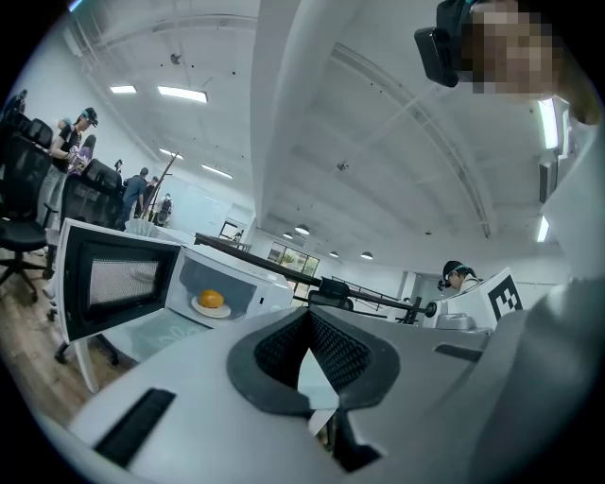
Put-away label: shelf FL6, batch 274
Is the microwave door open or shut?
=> Open
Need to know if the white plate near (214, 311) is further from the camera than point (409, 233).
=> no
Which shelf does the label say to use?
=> The label says to use shelf FL6.
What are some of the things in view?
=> Microwave, plate, office chairs, people, ceiling lights
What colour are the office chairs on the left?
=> Black
